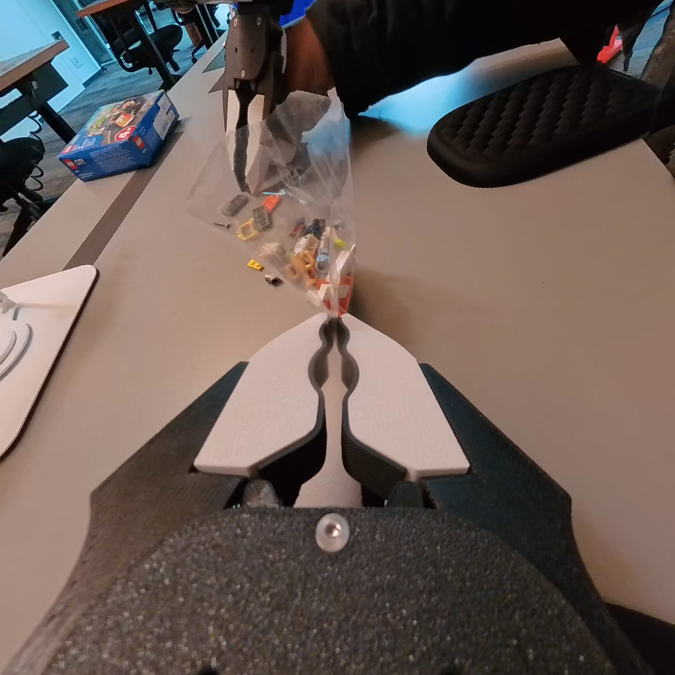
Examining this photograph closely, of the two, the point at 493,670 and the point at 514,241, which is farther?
the point at 514,241

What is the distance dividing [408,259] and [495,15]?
27.4cm

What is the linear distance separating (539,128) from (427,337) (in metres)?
0.227

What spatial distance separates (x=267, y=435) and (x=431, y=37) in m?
0.412

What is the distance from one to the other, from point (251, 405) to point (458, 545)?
0.056 meters

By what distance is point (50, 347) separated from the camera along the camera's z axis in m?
0.275

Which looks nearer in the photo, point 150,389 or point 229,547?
point 229,547

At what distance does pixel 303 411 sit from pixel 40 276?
0.471m

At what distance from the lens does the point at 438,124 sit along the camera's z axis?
29.5 cm

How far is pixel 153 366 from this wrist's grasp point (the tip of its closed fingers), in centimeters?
18.5

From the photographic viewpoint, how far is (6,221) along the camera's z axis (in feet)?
7.606

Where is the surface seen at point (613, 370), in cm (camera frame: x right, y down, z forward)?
(15.6, 1.9, 16.0)

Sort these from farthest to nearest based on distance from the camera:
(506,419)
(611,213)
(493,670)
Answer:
1. (611,213)
2. (506,419)
3. (493,670)

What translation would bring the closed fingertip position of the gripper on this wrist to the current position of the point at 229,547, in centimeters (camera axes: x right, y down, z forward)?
(-1.7, 4.4, -9.7)

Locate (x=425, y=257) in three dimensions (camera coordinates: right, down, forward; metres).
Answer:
(0.073, -0.066, 0.234)

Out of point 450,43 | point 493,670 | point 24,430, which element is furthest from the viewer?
point 450,43

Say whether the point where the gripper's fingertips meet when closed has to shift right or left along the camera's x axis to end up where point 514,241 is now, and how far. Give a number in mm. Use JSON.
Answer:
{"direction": "right", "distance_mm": 139}

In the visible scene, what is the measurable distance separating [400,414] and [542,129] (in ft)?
1.033

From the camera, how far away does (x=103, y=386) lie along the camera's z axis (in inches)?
9.48

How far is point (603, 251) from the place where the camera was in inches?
7.85

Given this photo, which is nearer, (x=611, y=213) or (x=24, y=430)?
(x=611, y=213)

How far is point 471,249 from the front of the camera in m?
0.227

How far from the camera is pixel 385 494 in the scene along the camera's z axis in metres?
0.071

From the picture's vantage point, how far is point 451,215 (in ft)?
0.824

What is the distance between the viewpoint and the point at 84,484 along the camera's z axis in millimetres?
198

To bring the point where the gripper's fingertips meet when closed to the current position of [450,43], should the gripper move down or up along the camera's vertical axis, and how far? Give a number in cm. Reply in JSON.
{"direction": "up", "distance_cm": 29.6}

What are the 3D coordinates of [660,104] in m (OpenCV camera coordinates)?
(0.267, -0.192, 0.234)
